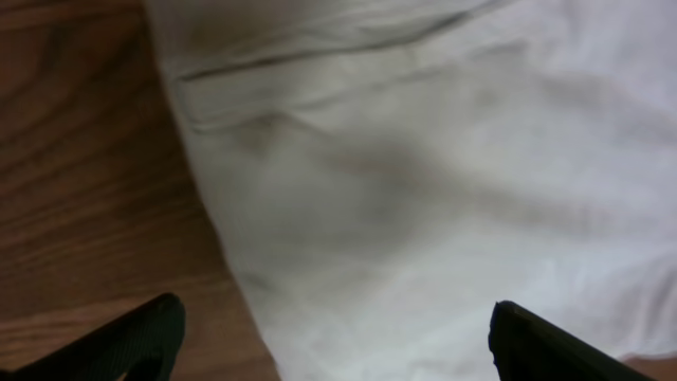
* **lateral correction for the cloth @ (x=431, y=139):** right
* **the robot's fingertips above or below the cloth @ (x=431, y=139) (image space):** below
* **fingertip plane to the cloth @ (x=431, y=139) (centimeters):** 8
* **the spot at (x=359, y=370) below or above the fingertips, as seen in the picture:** below
